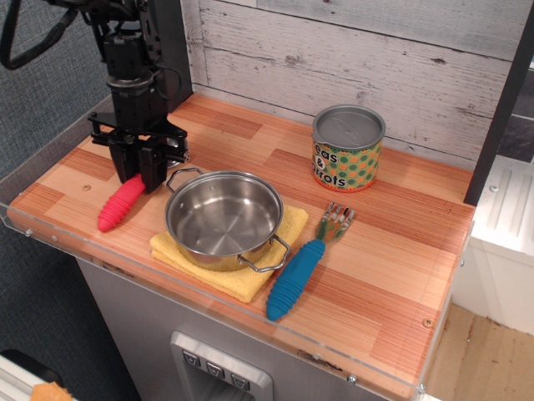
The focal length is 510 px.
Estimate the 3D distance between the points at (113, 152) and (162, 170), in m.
0.049
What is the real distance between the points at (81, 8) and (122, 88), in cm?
7.5
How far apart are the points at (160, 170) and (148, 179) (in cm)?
1.9
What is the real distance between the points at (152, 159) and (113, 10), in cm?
13.9
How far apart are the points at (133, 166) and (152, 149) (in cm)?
5.2
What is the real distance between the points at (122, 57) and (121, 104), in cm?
4.4
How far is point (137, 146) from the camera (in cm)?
47.6
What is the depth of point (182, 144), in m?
0.461
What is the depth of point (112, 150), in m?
0.478
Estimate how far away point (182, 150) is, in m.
0.464
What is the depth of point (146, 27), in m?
0.414
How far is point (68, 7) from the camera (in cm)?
36.8
